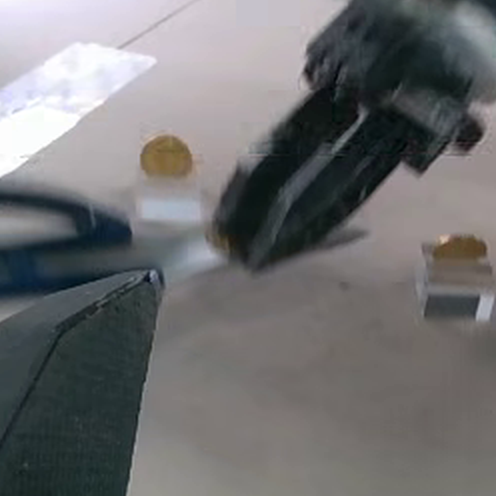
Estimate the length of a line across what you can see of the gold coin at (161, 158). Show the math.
Physical span: about 2.3 cm
Opposite edges: (141, 158), (193, 158)
Span in pixels = 193 - 141 = 52 px
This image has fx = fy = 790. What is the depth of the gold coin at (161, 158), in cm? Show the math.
Distance = focal length * physical span / span in pixels = 790 * 2.3 / 52 = 34.9 cm
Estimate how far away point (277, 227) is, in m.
0.284
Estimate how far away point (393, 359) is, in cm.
29.9
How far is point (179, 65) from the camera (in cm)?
48.2
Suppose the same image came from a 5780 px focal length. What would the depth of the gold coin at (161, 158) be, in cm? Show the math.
Distance = focal length * physical span / span in pixels = 5780 * 2.3 / 52 = 255.7 cm
